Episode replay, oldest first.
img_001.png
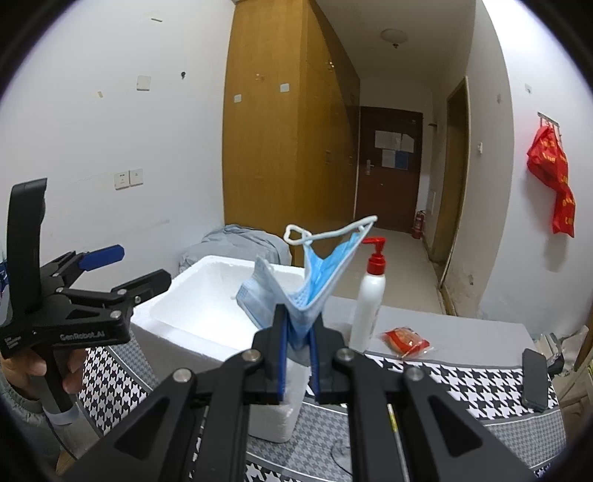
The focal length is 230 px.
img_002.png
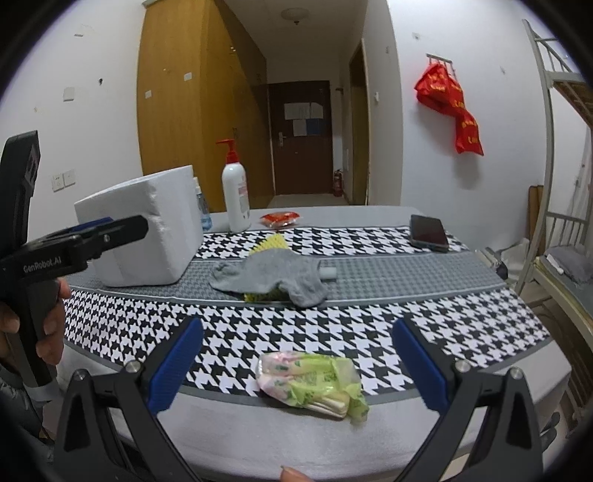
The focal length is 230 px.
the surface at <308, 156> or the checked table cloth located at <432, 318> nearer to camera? checked table cloth located at <432, 318>
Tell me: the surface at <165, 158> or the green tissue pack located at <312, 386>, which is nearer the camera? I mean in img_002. green tissue pack located at <312, 386>
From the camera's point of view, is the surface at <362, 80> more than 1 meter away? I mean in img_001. yes
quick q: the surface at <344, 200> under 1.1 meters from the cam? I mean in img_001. no
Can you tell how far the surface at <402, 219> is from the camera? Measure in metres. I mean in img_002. 0.50
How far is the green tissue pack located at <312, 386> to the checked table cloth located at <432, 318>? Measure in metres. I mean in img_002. 0.16
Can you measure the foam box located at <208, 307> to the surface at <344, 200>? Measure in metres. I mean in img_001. 2.67
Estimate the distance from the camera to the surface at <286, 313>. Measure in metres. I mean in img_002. 0.25
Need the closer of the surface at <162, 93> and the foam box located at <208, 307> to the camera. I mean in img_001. foam box located at <208, 307>
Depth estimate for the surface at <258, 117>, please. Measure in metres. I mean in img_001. 1.27
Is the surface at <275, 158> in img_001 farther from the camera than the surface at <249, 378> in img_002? yes
